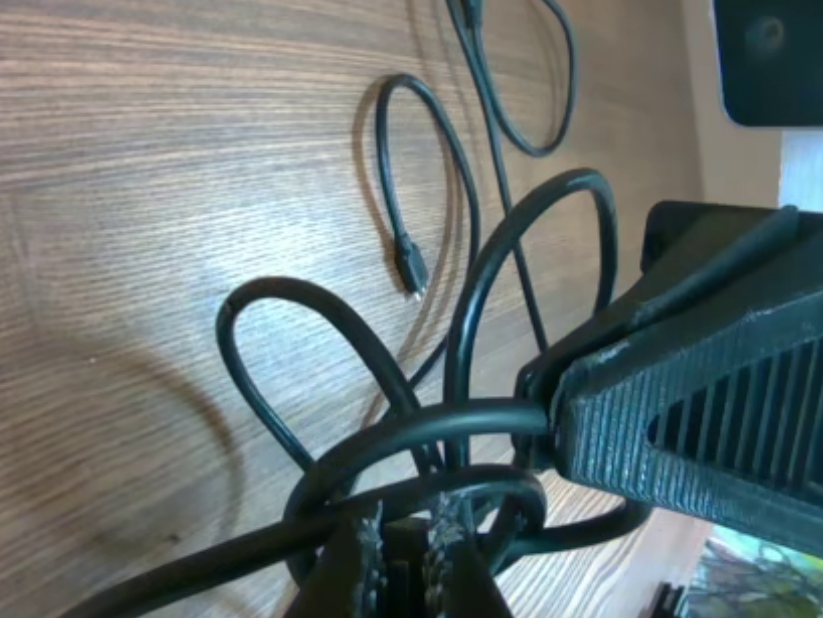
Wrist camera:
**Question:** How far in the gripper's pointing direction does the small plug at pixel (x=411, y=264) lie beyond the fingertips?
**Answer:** about 23.1cm

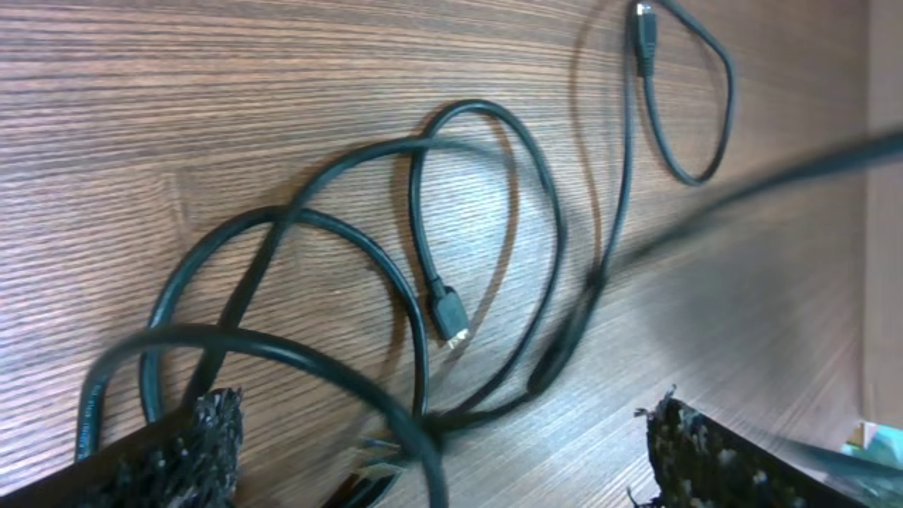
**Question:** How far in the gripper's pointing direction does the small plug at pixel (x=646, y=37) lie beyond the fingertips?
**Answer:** about 25.9cm

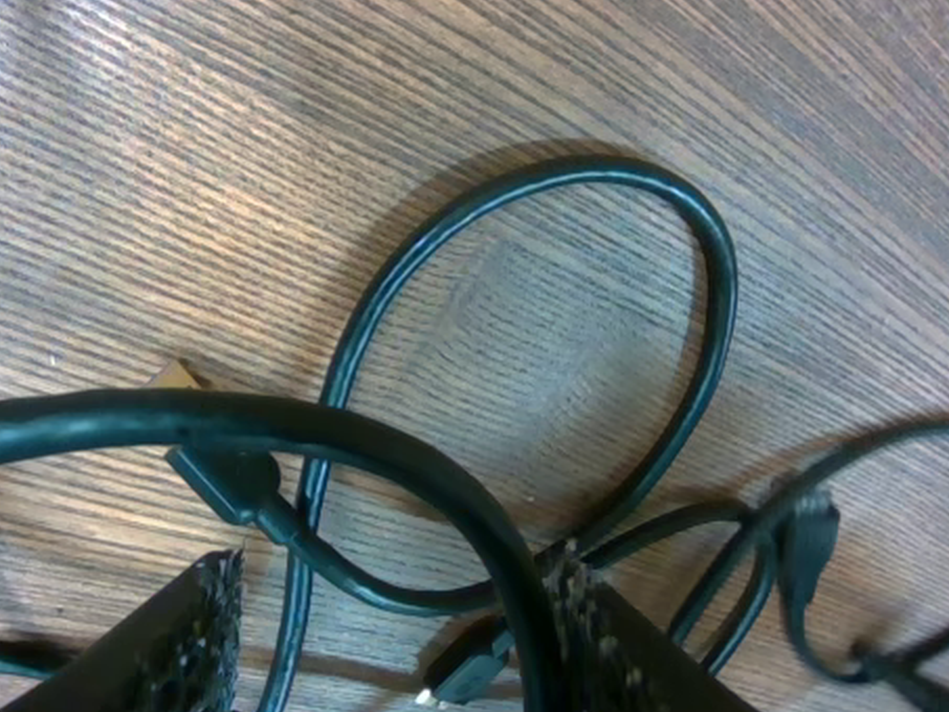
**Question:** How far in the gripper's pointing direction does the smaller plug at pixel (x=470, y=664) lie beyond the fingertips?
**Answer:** about 5.8cm

